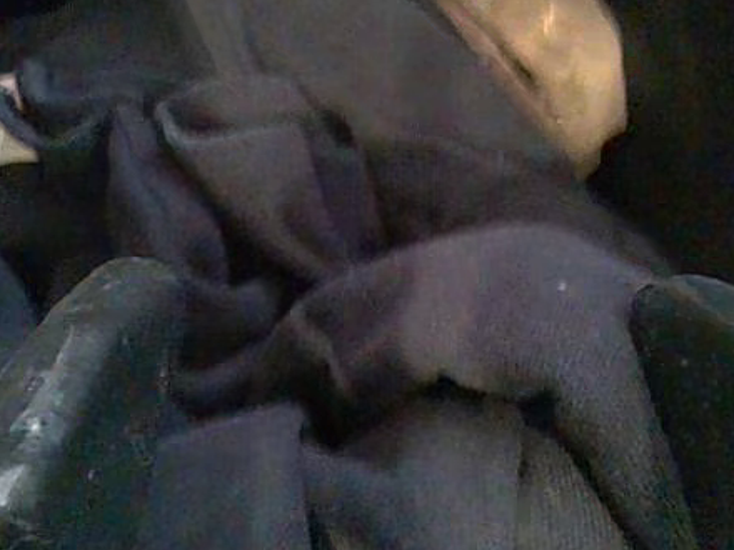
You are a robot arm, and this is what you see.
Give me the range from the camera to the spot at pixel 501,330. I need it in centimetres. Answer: About 9.6 cm.
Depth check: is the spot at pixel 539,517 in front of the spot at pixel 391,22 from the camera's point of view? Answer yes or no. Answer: Yes.
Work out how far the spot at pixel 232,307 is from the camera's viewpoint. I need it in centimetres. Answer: About 13.0 cm.
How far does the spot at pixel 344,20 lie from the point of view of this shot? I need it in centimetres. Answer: About 15.4 cm.
